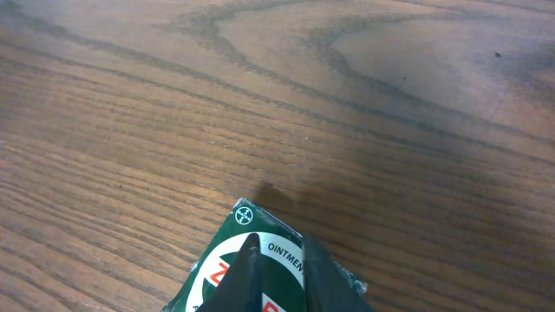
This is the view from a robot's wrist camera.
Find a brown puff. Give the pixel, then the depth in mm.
I don't see any brown puff in this image.

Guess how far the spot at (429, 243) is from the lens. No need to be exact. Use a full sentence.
As far as I can tell, the spot at (429, 243) is 131 mm from the camera.

